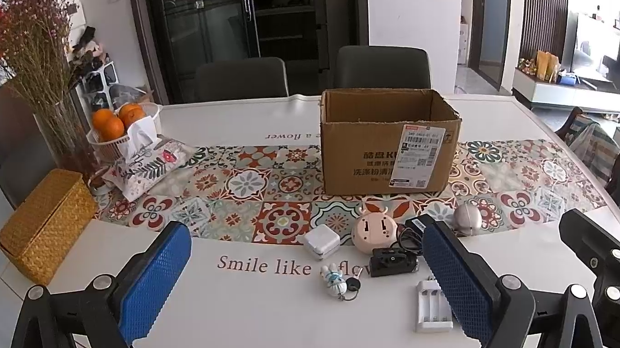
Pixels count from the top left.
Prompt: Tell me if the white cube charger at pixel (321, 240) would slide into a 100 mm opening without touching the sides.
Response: Yes.

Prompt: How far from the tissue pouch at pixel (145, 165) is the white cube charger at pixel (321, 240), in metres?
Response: 0.425

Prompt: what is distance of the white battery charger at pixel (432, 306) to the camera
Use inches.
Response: 11.9

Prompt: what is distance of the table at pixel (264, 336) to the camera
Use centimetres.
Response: 29.9

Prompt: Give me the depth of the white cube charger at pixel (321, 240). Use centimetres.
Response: 40.0

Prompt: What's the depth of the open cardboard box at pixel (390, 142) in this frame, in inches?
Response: 17.3

